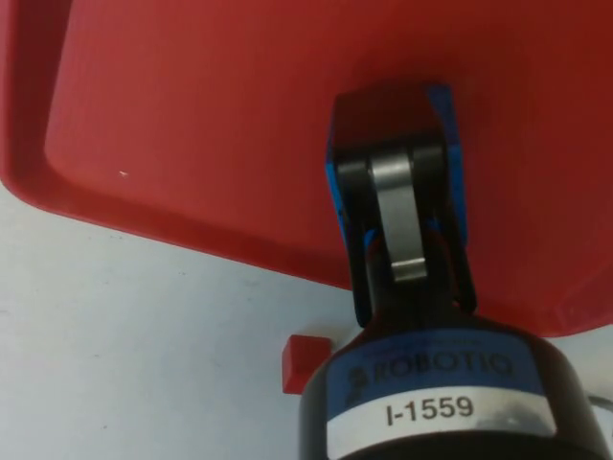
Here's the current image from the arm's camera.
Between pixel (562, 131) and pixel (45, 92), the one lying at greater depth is pixel (562, 131).
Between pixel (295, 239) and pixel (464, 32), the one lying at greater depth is pixel (295, 239).
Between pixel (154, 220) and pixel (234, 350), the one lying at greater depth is pixel (234, 350).
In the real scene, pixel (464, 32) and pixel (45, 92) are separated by 0.174 metres, point to point.
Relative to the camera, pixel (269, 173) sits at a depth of 0.291 metres.
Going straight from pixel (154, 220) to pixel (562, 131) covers 0.207 metres.
